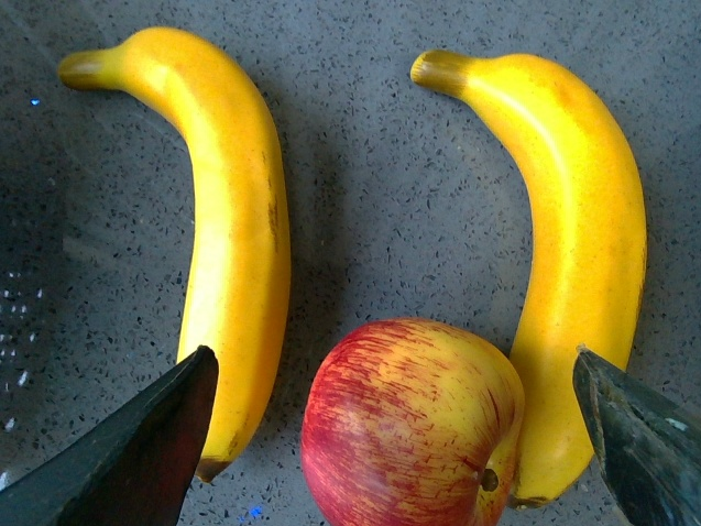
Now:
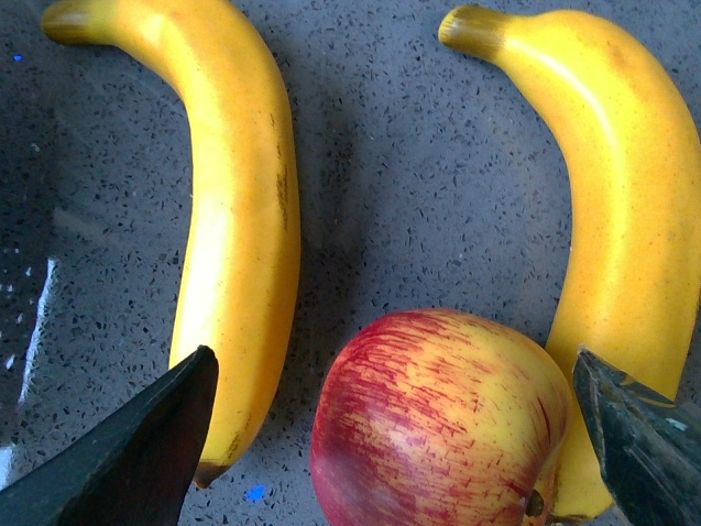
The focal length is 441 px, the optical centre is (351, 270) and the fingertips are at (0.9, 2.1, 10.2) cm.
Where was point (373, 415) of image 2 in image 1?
[351, 407]
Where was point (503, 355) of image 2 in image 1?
[460, 355]
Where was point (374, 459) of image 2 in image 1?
[352, 443]
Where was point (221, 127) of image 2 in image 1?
[220, 163]
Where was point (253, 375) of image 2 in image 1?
[250, 380]
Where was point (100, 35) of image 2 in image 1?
[110, 82]
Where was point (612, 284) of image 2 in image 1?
[563, 293]
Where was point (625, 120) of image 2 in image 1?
[571, 150]
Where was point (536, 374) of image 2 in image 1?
[487, 370]
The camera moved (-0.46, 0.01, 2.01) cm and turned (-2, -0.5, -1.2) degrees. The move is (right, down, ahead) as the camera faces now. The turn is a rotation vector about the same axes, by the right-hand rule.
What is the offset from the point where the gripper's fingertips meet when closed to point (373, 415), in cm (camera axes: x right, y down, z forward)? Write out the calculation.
Match in image 1: (351, 407)
Lens distortion: small
With the camera's turn undone = (351, 407) rotated by (2, 0.5, 1.2) degrees = (352, 390)
Shift in y = 390 - 415 = -25 px
Pixels from centre = 390 - 270 = 120 px
Depth = (focal length · move down - pixels from centre · move ahead) / shift = (441 · 0.01 - 120 · 2.01) / (-25) = (4.41 - 241.2) / (-25) = -236.79 / (-25) = 9.5 cm
Right of the camera = (x - centre x) · depth / focal length = (373 - 351) · 9.5 / 441 = 0.5 cm
Down from the camera = (y - centre y) · depth / focal length = (415 - 270) · 9.5 / 441 = 3.1 cm
Offset = (right, down, depth) - fingertips = (0.5, 3.1, 9.5) - (0.9, 2.1, 10.2) = (-0.4, 1.0, -0.7) cm
Would closing now pinch that exact spot? yes
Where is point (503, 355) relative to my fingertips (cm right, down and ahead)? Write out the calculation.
Match in image 1: (460, 355)
Lens distortion: small
With the camera's turn undone = (460, 355) rotated by (2, 0.5, 1.2) degrees = (462, 342)
Shift in x = 462 - 503 = -41 px
Pixels from centre = 462 - 351 = 111 px
Depth = (focal length · move right - pixels from centre · move ahead) / shift = (441 · (-0.46) - 111 · 2.01) / (-41) = (-202.86 - 223.11) / (-41) = -425.97 / (-41) = 10.4 cm
Right of the camera = (x - centre x) · depth / focal length = (503 - 351) · 10.4 / 441 = 3.6 cm
Down from the camera = (y - centre y) · depth / focal length = (355 - 270) · 10.4 / 441 = 2.0 cm
Offset = (right, down, depth) - fingertips = (3.6, 2.0, 10.4) - (0.9, 2.1, 10.2) = (2.7, -0.1, 0.2) cm
Would closing now pinch that exact spot? maybe
